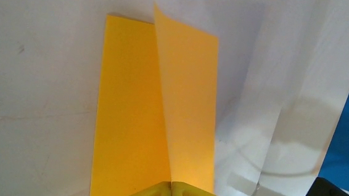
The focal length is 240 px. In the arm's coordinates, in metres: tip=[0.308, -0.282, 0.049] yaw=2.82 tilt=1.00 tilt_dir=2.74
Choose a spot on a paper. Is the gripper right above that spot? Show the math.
Paper: pixel (155, 105)
Spot straight below the gripper: (114, 165)
Offset right in the image ~ 0.031 m
Offset up in the image ~ 0.017 m
Image right, in the arm's axes = (cos(yaw), sin(yaw)) = (cos(2.82), sin(2.82)) = (-0.949, 0.316)
Image up, in the arm's axes = (-sin(yaw), cos(yaw)) = (-0.316, -0.949)
Move = offset right * image right + offset up * image up = 0.031 * (-0.949, 0.316) + 0.017 * (-0.316, -0.949) = (-0.035, -0.006) m
Target = tip + move = (0.308, -0.282) + (-0.035, -0.006) = (0.273, -0.288) m
Length of the move = sqrt((-0.035)**2 + (-0.006)**2) = 0.036 m
Lined up (within 0.02 m)? 0.036 >= 0.02, so no
